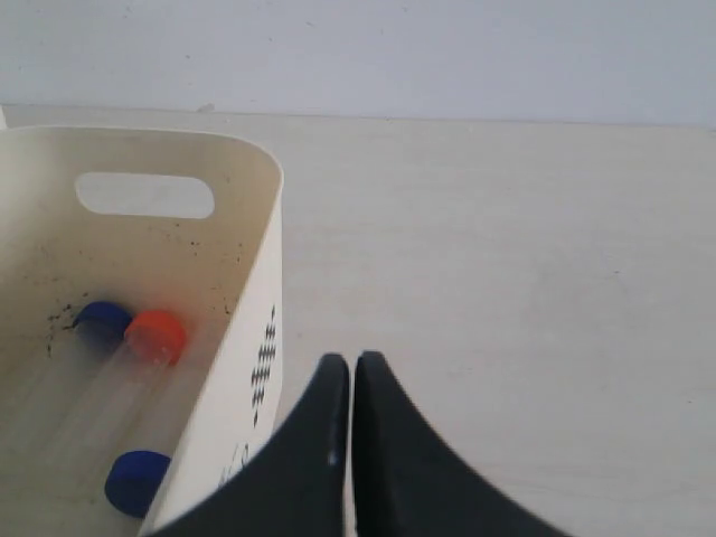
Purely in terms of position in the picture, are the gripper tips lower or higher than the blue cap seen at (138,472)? higher
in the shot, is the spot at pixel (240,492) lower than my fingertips yes
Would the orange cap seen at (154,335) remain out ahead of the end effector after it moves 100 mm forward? yes
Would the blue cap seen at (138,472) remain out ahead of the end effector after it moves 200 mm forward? no
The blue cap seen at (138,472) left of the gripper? yes
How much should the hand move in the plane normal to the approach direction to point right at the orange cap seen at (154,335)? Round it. 12 cm left, then 10 cm down
